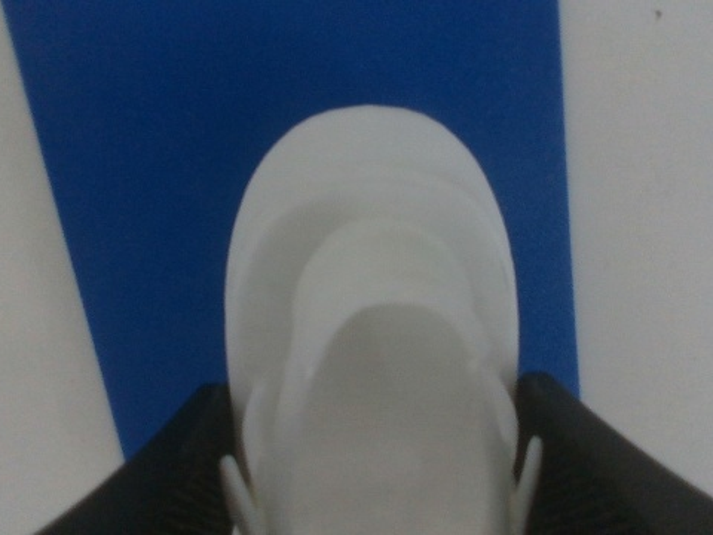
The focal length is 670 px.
Q: Estimate the distance that separates the surface at (49, 507) and the surface at (275, 390).
A: ~0.111 metres
Q: Distance of the surface at (275, 390) from the lens?
A: ~0.123 metres
Q: Could you estimate how far the surface at (205, 100) is from the camera?
A: ~0.152 metres
Q: Looking at this photo, is the surface at (216, 168) or the surface at (49, 507) farther from where the picture was taken?
A: The surface at (49, 507)
Q: Judging from the image, how far is the surface at (216, 168) from the surface at (320, 376)?
A: ~0.066 metres
Q: Estimate depth: the surface at (470, 388).
A: ~0.109 metres
Q: What is the depth value of the surface at (499, 225)?
A: ~0.154 metres
Q: What distance is the surface at (320, 376) from the camera at?
A: ~0.113 metres
